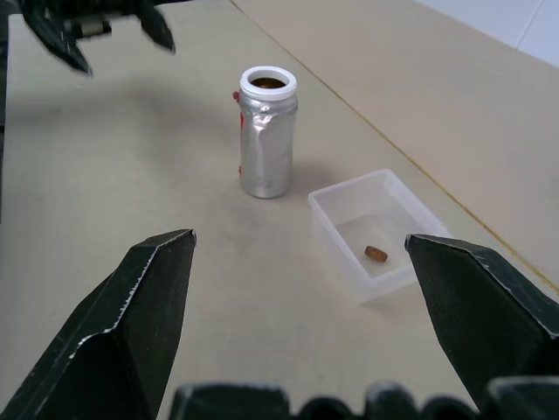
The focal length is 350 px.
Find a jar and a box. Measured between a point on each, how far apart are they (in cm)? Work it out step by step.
Jar: at (266, 131), depth ≈ 27.8 cm
Box: at (348, 206), depth ≈ 29.5 cm
Offset in the image plane ≈ 9.2 cm
Depth offset = 29.5 - 27.8 = 1.7 cm
Distance = √(offset in the image plane² + depth offset²) = √(9.2² + 1.7²) = 9.4 cm
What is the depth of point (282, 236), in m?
0.287
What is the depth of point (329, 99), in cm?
44.6
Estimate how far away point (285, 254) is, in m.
0.275
